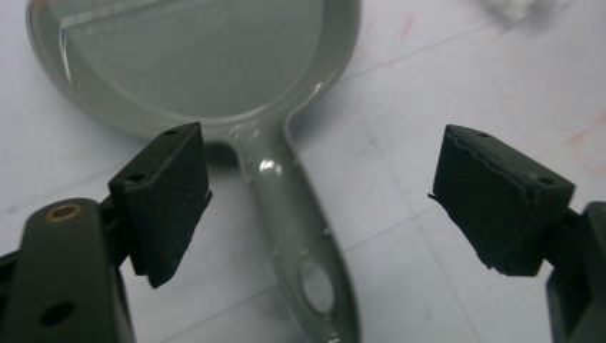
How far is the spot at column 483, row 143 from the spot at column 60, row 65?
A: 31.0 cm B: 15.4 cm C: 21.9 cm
C: 21.9 cm
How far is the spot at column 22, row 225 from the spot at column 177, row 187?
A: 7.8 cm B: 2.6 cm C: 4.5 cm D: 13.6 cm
D: 13.6 cm
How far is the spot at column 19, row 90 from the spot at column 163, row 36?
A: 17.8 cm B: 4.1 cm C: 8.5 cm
C: 8.5 cm
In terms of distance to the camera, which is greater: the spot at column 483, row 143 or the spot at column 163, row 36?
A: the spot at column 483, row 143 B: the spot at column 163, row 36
B: the spot at column 163, row 36
